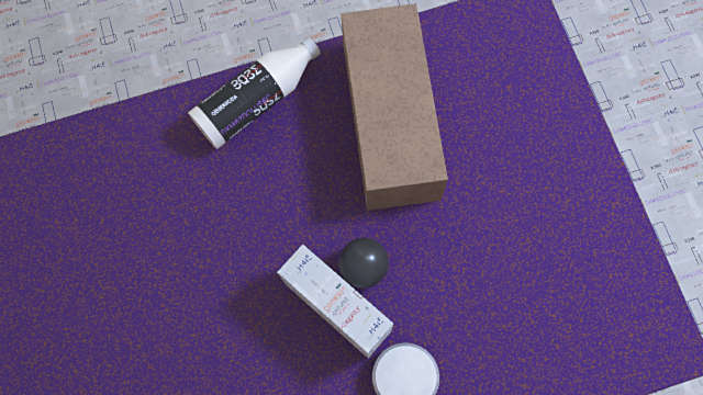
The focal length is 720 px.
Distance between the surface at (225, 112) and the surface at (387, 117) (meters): 0.224
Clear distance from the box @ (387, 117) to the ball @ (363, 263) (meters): 0.047
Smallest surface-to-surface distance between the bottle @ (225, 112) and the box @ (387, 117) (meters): 0.035
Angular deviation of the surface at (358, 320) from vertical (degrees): 90
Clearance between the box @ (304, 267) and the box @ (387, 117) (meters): 0.105
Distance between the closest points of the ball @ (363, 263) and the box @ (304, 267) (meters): 0.008
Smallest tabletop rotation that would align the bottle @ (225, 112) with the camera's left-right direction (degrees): 40
